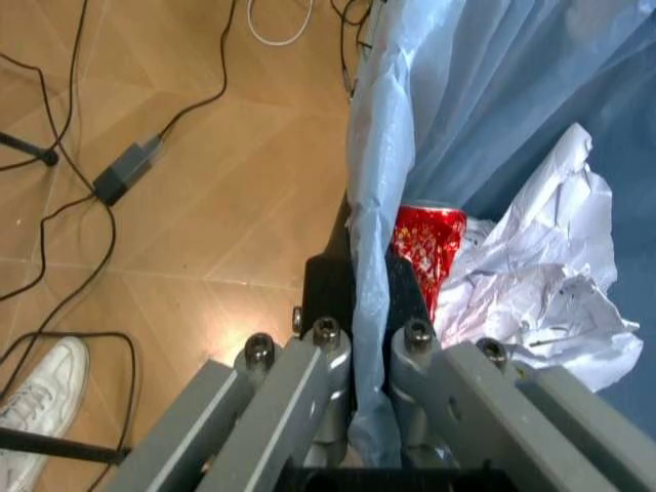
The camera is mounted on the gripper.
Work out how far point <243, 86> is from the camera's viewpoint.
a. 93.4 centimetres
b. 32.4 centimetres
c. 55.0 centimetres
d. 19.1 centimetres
a.
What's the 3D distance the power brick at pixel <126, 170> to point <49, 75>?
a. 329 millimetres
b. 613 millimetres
a.
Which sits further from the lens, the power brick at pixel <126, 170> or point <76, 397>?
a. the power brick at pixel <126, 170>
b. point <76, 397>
a.
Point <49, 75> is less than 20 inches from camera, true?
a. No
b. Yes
a.
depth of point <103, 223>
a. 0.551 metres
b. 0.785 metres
b.
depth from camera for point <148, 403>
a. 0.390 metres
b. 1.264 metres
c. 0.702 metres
c.
